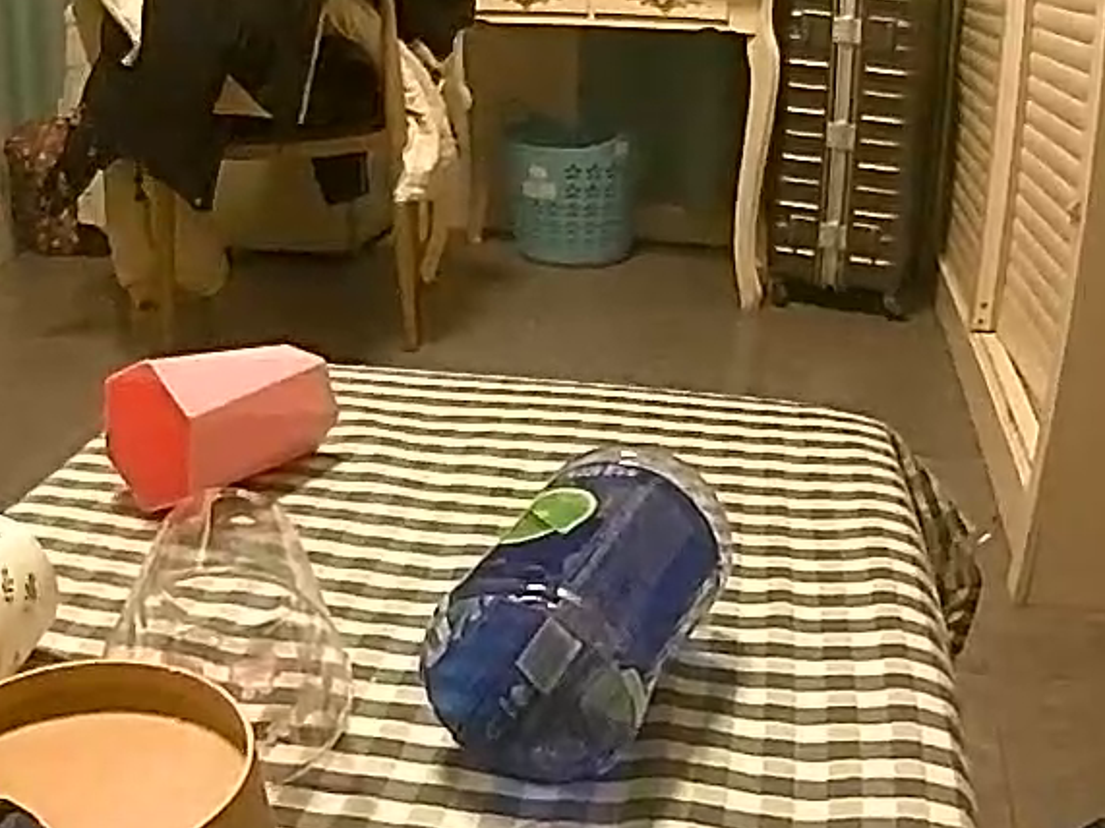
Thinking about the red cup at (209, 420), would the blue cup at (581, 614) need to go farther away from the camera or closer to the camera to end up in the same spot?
farther
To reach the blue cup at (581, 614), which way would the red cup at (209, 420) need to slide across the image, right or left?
right
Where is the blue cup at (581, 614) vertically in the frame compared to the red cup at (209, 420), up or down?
down
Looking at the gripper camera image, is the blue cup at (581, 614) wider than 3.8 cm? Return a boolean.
true
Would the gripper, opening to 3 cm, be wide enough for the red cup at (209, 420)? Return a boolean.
false
